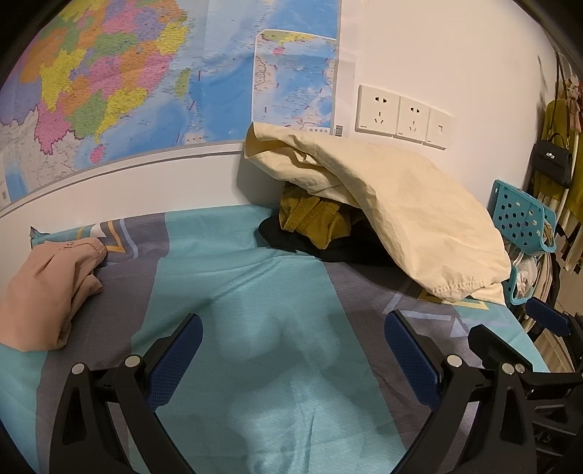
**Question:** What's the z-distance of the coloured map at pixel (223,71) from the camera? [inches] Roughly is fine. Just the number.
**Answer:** 9

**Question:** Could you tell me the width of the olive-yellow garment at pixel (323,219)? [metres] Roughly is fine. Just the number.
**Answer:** 0.06

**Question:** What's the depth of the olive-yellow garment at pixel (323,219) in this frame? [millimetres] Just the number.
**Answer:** 292

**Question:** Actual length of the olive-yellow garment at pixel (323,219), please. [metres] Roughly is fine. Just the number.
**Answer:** 0.11

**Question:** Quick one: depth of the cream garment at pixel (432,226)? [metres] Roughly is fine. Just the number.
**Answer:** 0.27

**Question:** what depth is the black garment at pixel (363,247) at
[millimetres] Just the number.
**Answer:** 327

